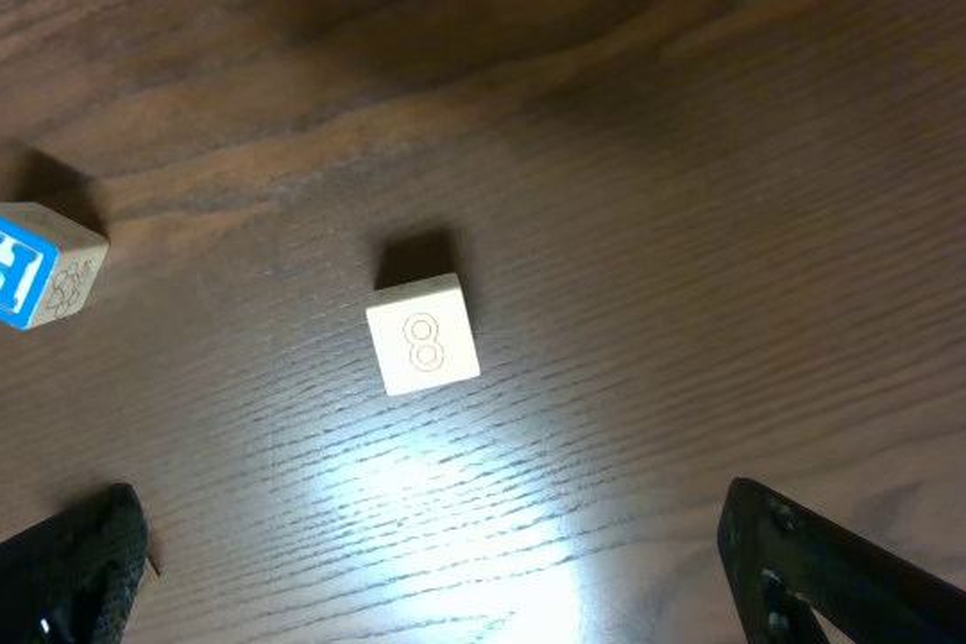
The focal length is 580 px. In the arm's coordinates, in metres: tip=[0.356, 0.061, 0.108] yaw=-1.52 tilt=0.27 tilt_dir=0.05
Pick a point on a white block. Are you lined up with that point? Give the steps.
White block: at (415, 312)
Going straight down, the gripper lands at: (421, 385)
Offset right in the picture ≈ -0.002 m
Offset up in the picture ≈ 0.023 m
Picture right, in the arm's axes = (cos(yaw), sin(yaw)) = (cos(-1.52), sin(-1.52)) = (0.051, -0.999)
Picture up, in the arm's axes = (-sin(yaw), cos(yaw)) = (0.999, 0.051)
Move = offset right × picture right + offset up × picture up = -0.002 × (0.051, -0.999) + 0.023 × (0.999, 0.051) = (0.023, 0.003) m
Target = tip + move = (0.356, 0.061) + (0.023, 0.003) = (0.379, 0.064) m
Length of the move = √(0.023² + 0.003²) = 0.023 m
Lined up (within 0.02 m)? 0.023 ≥ 0.02, so no
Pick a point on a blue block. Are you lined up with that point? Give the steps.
Blue block: at (2, 260)
Going straight down, the gripper lands at: (421, 385)
Offset right in the picture ≈ -0.129 m
Offset up in the picture ≈ 0.038 m
Picture right, in the arm's axes = (cos(yaw), sin(yaw)) = (cos(-1.52), sin(-1.52)) = (0.051, -0.999)
Picture up, in the arm's axes = (-sin(yaw), cos(yaw)) = (0.999, 0.051)
Move = offset right × picture right + offset up × picture up = -0.129 × (0.051, -0.999) + 0.038 × (0.999, 0.051) = (0.031, 0.131) m
Target = tip + move = (0.356, 0.061) + (0.031, 0.131) = (0.387, 0.192) m
Length of the move = √(0.031² + 0.131²) = 0.135 m
Lined up (within 0.02 m)? 0.135 ≥ 0.02, so no
